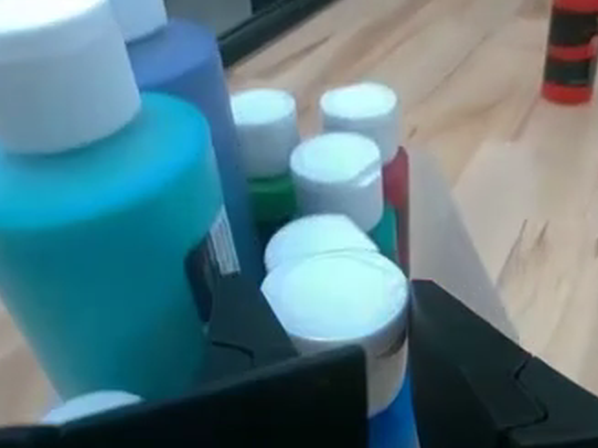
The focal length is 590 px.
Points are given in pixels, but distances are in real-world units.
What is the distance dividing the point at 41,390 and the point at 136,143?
0.583 ft

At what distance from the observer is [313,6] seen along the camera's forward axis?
1.884 ft

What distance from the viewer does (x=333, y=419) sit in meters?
0.062

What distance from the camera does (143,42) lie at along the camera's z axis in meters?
0.149

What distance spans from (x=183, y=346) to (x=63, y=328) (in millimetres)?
23

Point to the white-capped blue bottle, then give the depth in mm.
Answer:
(333, 304), 101 mm

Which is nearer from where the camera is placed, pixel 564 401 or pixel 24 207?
pixel 564 401

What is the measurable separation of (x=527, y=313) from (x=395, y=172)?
94 mm

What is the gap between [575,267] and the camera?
26.1 cm

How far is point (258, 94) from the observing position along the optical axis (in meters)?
0.212

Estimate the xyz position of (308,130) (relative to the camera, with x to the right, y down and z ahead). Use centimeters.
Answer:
(0.7, -6.2, 39.3)

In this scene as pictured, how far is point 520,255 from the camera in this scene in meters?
0.272

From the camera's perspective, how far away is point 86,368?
0.121 m

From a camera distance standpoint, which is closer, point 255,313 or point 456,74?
point 255,313

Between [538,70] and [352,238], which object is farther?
[538,70]

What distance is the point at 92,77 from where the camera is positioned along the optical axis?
0.103 metres

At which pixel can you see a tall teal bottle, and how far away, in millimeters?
(86, 216), 103 millimeters

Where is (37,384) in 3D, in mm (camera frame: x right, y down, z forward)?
(-105, 65, 255)

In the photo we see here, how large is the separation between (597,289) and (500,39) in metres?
0.295
